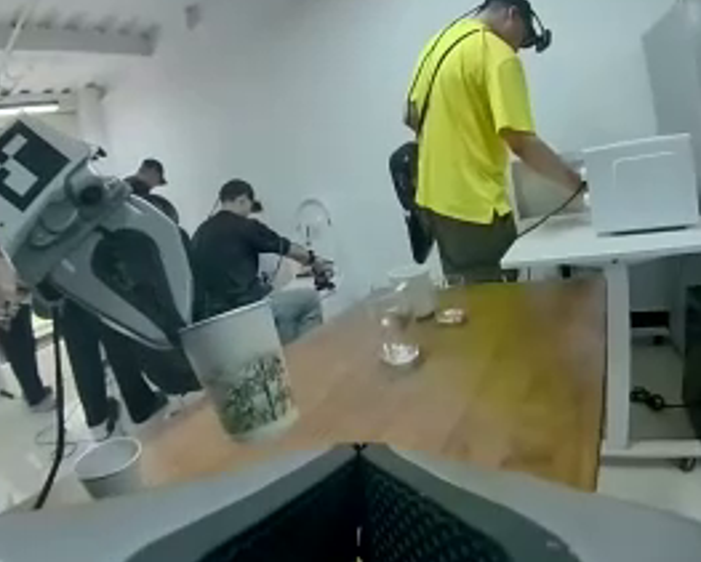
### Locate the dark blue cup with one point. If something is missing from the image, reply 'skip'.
skip

